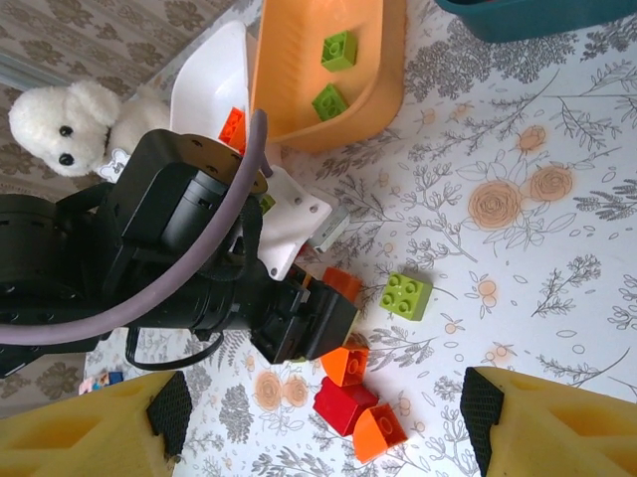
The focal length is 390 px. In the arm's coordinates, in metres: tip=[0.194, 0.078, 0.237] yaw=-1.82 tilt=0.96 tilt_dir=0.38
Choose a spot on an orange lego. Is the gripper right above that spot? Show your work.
Orange lego: at (379, 431)
Spot straight below the gripper: (539, 360)
Gap right in the picture ≈ -0.111 m
Gap up in the picture ≈ -0.050 m
Picture right, in the arm's axes = (cos(yaw), sin(yaw)) = (cos(-1.82), sin(-1.82)) = (-0.247, -0.969)
Picture up, in the arm's axes = (-sin(yaw), cos(yaw)) = (0.969, -0.247)
Move = gap right × picture right + gap up × picture up = -0.111 × (-0.247, -0.969) + (-0.050) × (0.969, -0.247) = (-0.021, 0.120) m
Target = tip + move = (0.194, 0.078) + (-0.021, 0.120) = (0.173, 0.198) m
Length of the move = √((-0.021)² + 0.120²) = 0.122 m
Lined up (within 0.02 m)? 0.122 ≥ 0.02, so no
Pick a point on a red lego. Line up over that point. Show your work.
Red lego: at (339, 406)
Spot straight below the gripper: (539, 360)
Gap right in the picture ≈ -0.148 m
Gap up in the picture ≈ -0.035 m
Picture right, in the arm's axes = (cos(yaw), sin(yaw)) = (cos(-1.82), sin(-1.82)) = (-0.247, -0.969)
Picture up, in the arm's axes = (-sin(yaw), cos(yaw)) = (0.969, -0.247)
Move = gap right × picture right + gap up × picture up = -0.148 × (-0.247, -0.969) + (-0.035) × (0.969, -0.247) = (0.003, 0.152) m
Target = tip + move = (0.194, 0.078) + (0.003, 0.152) = (0.197, 0.230) m
Length of the move = √(0.003² + 0.152²) = 0.152 m
Lined up already (within 0.02 m)? 0.152 ≥ 0.02, so no
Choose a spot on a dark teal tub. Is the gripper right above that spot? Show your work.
Dark teal tub: at (499, 20)
Spot straight below the gripper: (539, 360)
Gap right in the picture ≈ 0.022 m, ignoring height (the point only appears left of the landing spot because of the viewpoint)
Gap up in the picture ≈ 0.237 m
Picture right, in the arm's axes = (cos(yaw), sin(yaw)) = (cos(-1.82), sin(-1.82)) = (-0.247, -0.969)
Picture up, in the arm's axes = (-sin(yaw), cos(yaw)) = (0.969, -0.247)
Move = gap right × picture right + gap up × picture up = 0.022 × (-0.247, -0.969) + 0.237 × (0.969, -0.247) = (0.224, -0.080) m
Target = tip + move = (0.194, 0.078) + (0.224, -0.080) = (0.418, -0.002) m
Length of the move = √(0.224² + (-0.080)²) = 0.238 m
Lined up (within 0.02 m)? 0.238 ≥ 0.02, so no
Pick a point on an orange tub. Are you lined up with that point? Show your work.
Orange tub: at (291, 77)
Spot straight below the gripper: (539, 360)
Gap right in the picture ≈ -0.211 m
Gap up in the picture ≈ 0.326 m
Picture right, in the arm's axes = (cos(yaw), sin(yaw)) = (cos(-1.82), sin(-1.82)) = (-0.247, -0.969)
Picture up, in the arm's axes = (-sin(yaw), cos(yaw)) = (0.969, -0.247)
Move = gap right × picture right + gap up × picture up = -0.211 × (-0.247, -0.969) + 0.326 × (0.969, -0.247) = (0.368, 0.124) m
Target = tip + move = (0.194, 0.078) + (0.368, 0.124) = (0.562, 0.202) m
Length of the move = √(0.368² + 0.124²) = 0.388 m
Lined up (within 0.02 m)? 0.388 ≥ 0.02, so no
